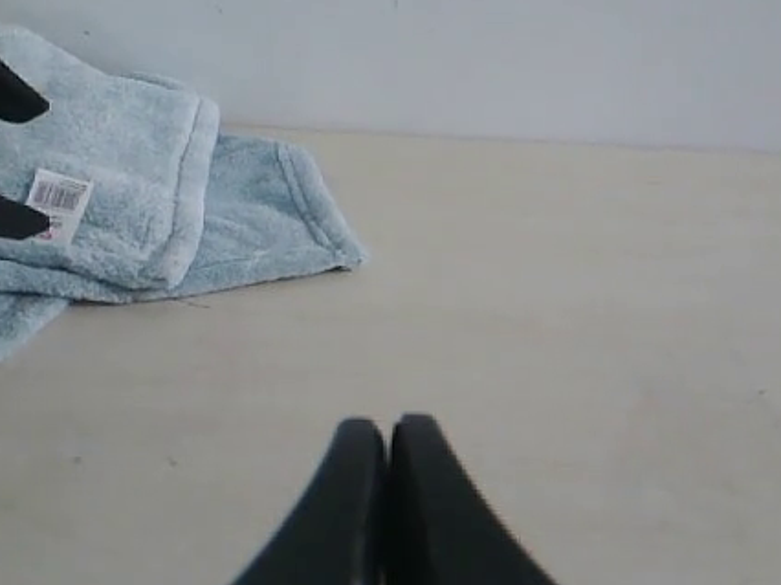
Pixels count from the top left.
Question: Left or right: which way must the jaws travel to line up with the towel at <125, 189>? Return JSON.
Answer: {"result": "left"}

Question: I want to know how far the towel at <125, 189> is from the camera. (in cm) Roughly is fine. Return JSON.
Answer: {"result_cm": 50}

